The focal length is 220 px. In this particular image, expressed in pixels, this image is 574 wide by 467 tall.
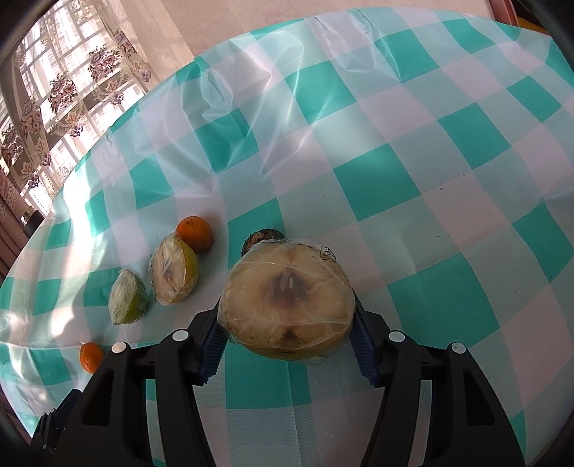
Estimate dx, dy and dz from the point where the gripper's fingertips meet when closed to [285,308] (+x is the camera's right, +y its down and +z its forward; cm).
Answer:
(-0.2, -0.7, -4.0)

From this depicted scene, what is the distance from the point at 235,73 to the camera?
0.558 ft

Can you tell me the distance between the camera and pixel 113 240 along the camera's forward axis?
0.23m

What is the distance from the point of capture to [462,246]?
0.363 feet

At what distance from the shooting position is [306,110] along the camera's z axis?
0.622 ft

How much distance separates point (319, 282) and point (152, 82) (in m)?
1.07

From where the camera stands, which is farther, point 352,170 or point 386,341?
point 352,170

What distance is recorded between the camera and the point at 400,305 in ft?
0.36

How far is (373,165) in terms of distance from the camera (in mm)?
169

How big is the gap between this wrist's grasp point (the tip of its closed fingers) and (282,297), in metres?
0.04

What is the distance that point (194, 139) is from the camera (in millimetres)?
203

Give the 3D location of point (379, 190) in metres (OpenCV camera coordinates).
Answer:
(0.071, -0.037, 0.161)

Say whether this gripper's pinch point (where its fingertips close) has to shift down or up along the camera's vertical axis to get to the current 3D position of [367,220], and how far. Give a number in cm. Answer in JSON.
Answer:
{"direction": "up", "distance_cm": 4.9}

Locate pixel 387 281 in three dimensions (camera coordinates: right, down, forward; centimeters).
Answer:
(6.0, 2.6, 12.2)

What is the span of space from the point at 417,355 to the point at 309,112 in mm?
211

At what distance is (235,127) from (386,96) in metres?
0.16

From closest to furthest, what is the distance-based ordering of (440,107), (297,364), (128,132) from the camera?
(297,364)
(440,107)
(128,132)

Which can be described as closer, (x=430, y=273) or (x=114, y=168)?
(x=430, y=273)

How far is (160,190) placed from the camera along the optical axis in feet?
0.73

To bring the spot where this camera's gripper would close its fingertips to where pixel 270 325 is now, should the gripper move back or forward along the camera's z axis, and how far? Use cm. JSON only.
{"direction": "back", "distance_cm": 4.5}

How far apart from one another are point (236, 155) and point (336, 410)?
0.762 feet

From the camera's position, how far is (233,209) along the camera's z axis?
0.22 metres

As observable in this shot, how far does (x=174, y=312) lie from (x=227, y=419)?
110 mm

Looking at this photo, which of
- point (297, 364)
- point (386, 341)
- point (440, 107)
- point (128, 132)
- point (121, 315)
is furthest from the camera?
point (128, 132)

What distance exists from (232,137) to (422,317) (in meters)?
0.23

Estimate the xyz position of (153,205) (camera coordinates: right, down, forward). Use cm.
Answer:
(-16.1, -3.9, 22.6)

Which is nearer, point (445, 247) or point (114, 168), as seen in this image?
point (445, 247)
